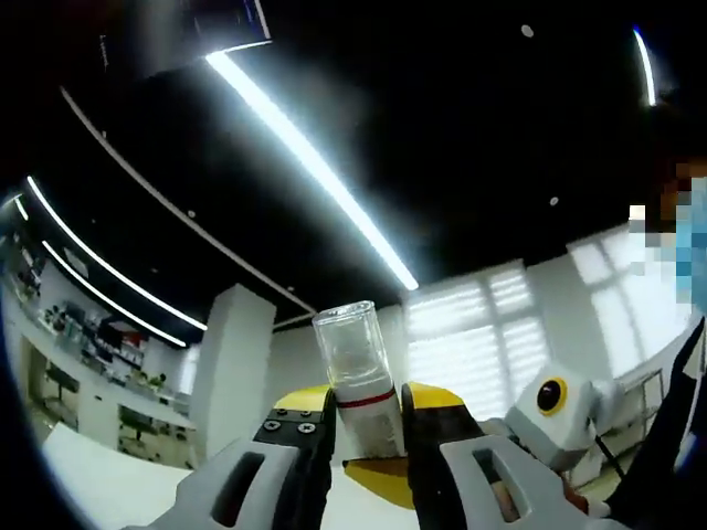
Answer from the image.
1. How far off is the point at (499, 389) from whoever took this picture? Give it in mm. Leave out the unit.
1920
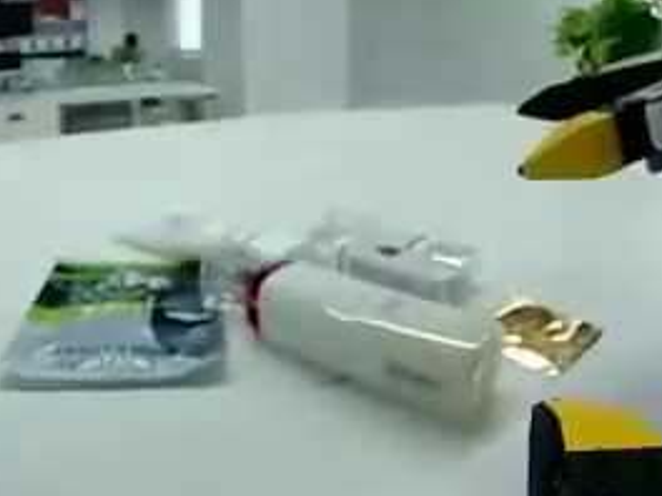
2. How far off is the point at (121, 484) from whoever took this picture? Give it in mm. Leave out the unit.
178
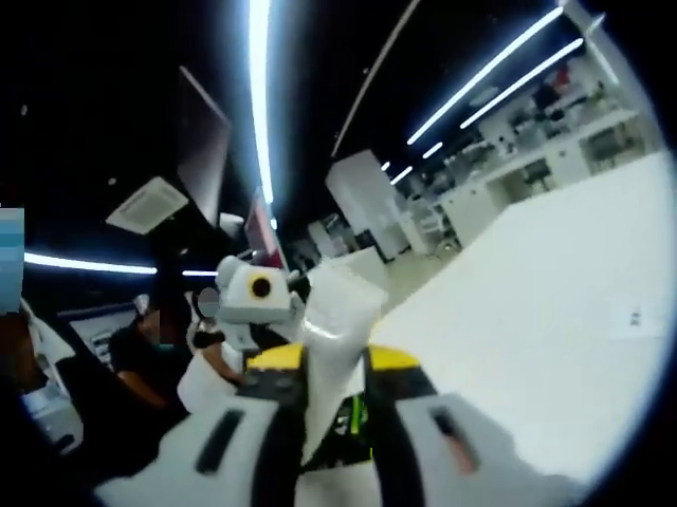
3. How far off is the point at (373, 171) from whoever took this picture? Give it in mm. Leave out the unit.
4683
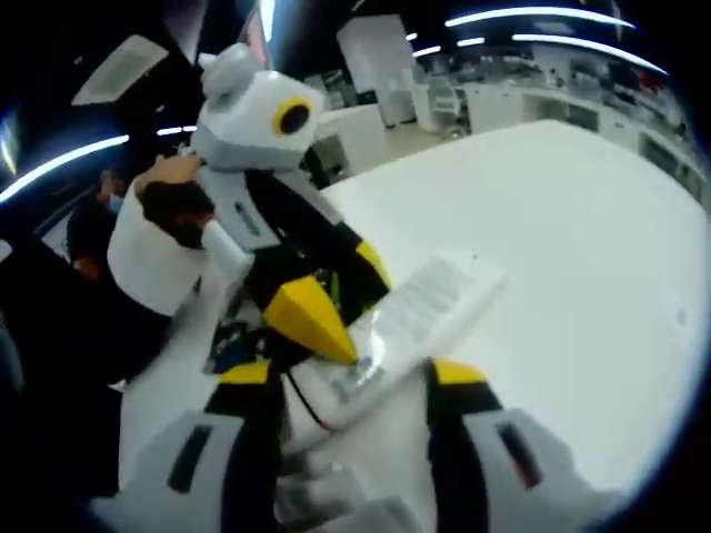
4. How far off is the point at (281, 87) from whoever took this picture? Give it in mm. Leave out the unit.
101
